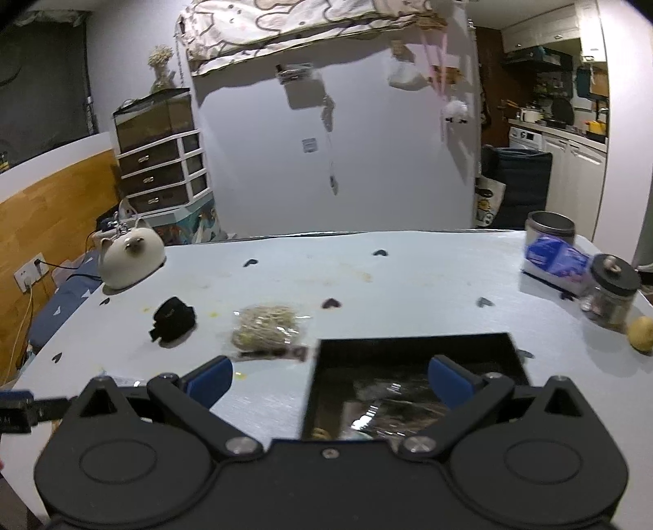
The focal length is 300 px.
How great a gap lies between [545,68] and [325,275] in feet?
10.300

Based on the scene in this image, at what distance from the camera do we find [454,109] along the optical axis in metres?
0.916

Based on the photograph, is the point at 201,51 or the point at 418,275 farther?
the point at 201,51

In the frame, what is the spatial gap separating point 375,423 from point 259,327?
0.622ft

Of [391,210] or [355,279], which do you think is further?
[391,210]

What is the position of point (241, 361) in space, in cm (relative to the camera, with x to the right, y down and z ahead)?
(-11.9, 10.1, 37.2)

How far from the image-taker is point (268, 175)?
1.199m

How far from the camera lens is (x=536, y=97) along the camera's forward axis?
86.39 inches

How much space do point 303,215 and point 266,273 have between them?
77.1 centimetres

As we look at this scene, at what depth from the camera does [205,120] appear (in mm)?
1073

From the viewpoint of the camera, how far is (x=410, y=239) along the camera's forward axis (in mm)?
605

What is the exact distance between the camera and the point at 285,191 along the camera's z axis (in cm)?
123.0

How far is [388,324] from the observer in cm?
40.4

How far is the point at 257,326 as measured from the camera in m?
0.382

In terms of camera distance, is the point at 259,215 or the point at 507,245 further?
the point at 259,215

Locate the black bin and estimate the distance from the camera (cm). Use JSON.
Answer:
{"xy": [412, 347], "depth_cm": 28.7}

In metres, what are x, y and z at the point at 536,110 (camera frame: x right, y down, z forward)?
(1.930, -1.644, 2.049)

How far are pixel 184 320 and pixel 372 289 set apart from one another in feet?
0.976
